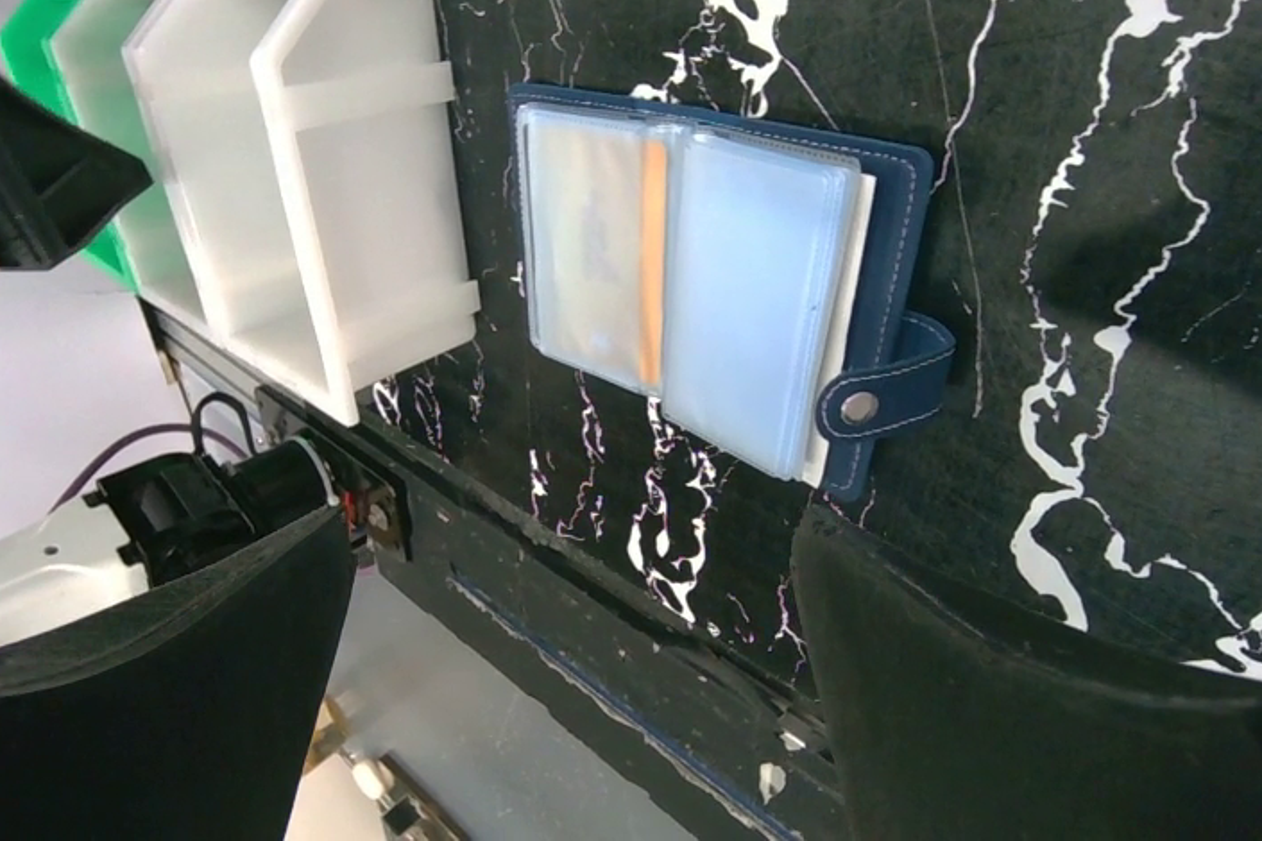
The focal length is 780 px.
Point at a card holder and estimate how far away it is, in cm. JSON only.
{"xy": [722, 228], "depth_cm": 22.3}
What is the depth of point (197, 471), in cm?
50.5
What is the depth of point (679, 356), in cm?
25.7
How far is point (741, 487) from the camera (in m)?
0.28
